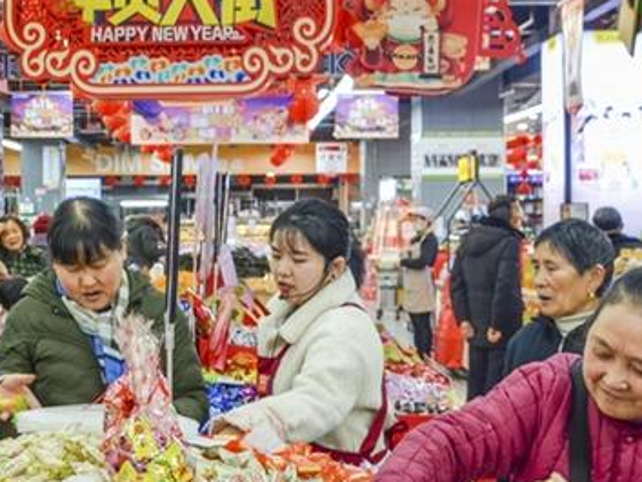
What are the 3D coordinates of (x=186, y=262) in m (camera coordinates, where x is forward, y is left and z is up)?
(9.43, 1.29, -0.21)

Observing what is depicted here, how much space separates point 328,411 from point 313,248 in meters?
0.55

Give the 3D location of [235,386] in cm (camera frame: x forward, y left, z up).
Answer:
(424, 37, -62)

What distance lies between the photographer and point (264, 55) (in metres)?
4.93

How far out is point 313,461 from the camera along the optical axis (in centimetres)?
251

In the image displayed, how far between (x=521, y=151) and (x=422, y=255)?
15223 mm

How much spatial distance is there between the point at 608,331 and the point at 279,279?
1.25 metres

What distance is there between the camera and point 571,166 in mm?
11759

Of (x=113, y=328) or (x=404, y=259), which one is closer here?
(x=113, y=328)

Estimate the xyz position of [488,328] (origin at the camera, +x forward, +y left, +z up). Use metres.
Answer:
(7.34, -1.18, -0.62)

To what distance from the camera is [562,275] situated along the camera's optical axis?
358 cm

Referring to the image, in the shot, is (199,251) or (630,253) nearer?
(199,251)

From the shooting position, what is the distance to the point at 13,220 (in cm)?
766

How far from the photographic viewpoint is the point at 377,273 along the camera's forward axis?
51.0ft

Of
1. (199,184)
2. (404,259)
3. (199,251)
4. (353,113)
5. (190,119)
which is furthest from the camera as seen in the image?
(353,113)

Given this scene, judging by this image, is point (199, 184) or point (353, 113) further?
point (353, 113)

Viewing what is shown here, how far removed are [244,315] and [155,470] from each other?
3.44 meters

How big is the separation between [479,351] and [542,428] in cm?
526

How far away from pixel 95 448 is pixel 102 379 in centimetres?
86

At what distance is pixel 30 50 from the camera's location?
4783 millimetres

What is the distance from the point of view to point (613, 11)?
13.1 m

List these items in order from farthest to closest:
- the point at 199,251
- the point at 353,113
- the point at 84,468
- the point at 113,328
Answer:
the point at 353,113 → the point at 199,251 → the point at 113,328 → the point at 84,468

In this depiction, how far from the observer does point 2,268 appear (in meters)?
7.25
